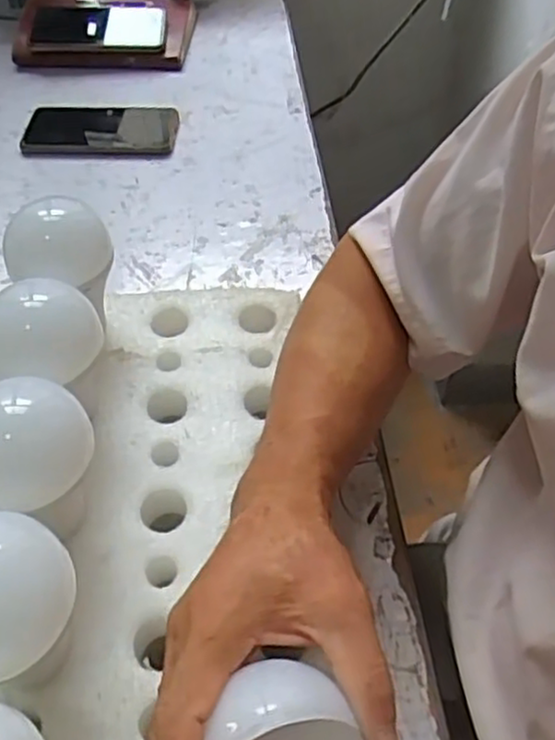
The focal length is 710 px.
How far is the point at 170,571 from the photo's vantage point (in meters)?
0.383

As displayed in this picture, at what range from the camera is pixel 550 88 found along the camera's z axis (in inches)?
11.14

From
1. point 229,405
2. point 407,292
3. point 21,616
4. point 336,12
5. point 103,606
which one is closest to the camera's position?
point 21,616

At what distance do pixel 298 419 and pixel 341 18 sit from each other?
0.874 m

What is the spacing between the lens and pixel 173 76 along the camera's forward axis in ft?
2.653

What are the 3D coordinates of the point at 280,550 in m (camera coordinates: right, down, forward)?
(0.001, 0.078, 0.317)

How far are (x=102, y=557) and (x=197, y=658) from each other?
0.406 ft

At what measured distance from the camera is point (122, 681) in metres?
0.346

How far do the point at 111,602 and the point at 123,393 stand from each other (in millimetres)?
132

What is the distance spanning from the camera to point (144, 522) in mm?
399

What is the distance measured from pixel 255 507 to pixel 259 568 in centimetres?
3.9

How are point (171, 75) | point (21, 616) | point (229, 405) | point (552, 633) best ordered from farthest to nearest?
point (171, 75) → point (229, 405) → point (552, 633) → point (21, 616)

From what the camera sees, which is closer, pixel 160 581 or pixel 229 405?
pixel 160 581

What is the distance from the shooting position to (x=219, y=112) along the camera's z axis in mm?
768

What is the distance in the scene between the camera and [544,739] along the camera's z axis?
32.9cm

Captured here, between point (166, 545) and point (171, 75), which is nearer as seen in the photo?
point (166, 545)

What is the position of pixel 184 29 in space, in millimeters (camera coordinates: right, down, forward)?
(-117, -430, 853)

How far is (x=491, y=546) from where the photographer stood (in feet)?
1.379

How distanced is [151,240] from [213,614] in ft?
1.395

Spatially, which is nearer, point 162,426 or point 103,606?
point 103,606

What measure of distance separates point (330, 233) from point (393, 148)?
0.766 metres

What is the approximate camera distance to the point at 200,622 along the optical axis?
0.950 feet

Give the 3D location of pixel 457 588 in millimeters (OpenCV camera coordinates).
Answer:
(101, 123, 424)
